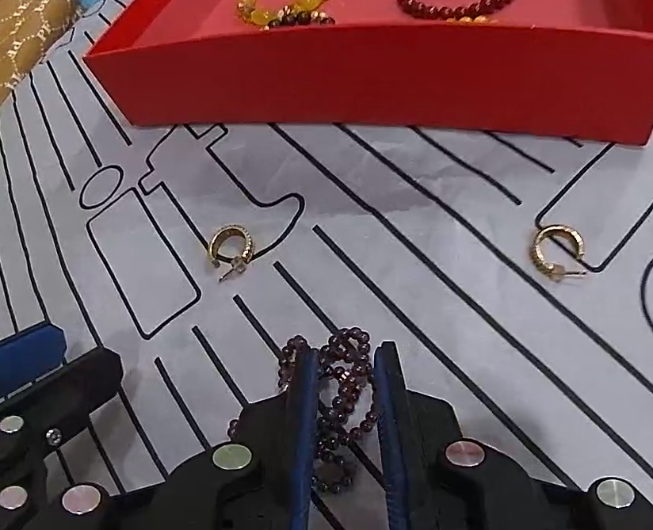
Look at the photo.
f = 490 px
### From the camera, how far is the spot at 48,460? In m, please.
About 0.156 metres

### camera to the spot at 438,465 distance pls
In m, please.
About 0.076 metres

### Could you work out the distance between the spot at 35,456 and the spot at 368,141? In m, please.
About 0.158 metres

